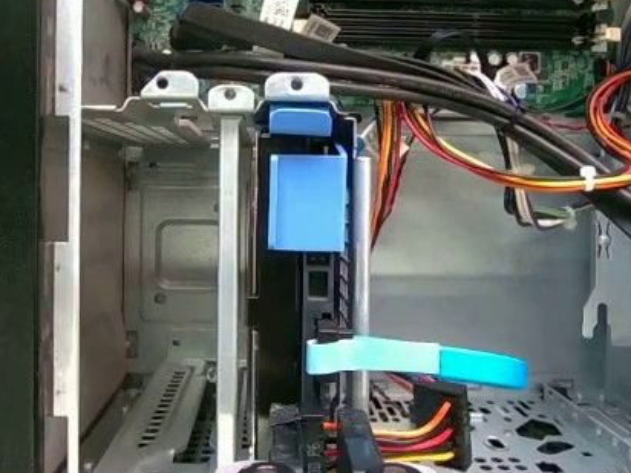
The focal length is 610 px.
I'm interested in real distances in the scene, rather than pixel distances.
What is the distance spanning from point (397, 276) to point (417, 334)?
33mm

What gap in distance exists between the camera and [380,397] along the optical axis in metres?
0.312

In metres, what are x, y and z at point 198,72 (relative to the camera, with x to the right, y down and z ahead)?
(-0.048, -0.068, 0.244)

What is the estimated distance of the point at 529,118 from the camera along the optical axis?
9.70 inches

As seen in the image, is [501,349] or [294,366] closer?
[294,366]

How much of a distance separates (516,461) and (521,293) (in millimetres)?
105

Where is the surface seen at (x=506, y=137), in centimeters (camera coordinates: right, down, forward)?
(8.1, -4.3, 26.0)

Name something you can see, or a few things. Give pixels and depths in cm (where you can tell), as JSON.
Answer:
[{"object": "disk", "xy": [307, 210], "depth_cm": 16.4}, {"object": "drive cage", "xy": [178, 264], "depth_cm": 31.6}, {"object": "blue cable", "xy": [406, 358]}]

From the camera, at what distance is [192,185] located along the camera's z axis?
0.313 metres

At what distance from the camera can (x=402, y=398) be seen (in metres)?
0.318

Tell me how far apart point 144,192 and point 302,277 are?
0.169 m

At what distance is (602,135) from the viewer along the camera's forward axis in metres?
0.272

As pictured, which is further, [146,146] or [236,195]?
[146,146]

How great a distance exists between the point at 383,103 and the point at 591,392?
0.204 meters

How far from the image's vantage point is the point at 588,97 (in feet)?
0.939

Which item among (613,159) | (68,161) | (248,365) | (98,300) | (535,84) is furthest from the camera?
(535,84)

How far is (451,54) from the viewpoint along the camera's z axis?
0.305 meters

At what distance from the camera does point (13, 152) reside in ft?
0.462
